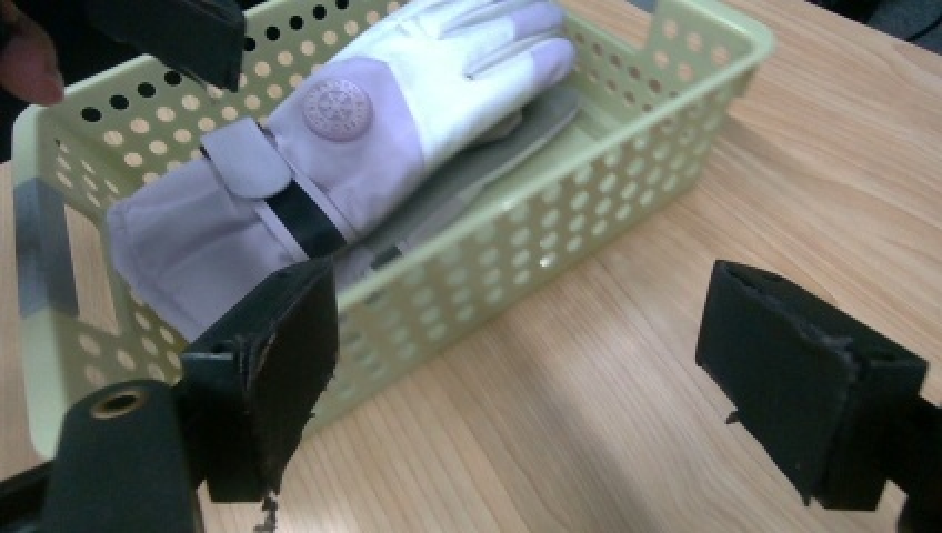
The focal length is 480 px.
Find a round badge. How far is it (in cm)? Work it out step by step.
Position in the image: (338, 105)
Edges: (305, 109), (372, 109)
Size in pixels = 372 − 305 = 67 px
Physical size ≈ 2.9 cm
Depth = focal length × physical size / size in pixels = 480 × 2.9 / 67 = 20.8 cm
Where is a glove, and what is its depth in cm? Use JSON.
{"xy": [296, 185], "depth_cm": 20.3}
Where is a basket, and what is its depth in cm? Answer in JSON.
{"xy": [96, 145], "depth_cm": 26.5}
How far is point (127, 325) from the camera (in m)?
0.201
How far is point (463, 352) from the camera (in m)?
0.222
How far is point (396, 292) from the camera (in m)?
0.164
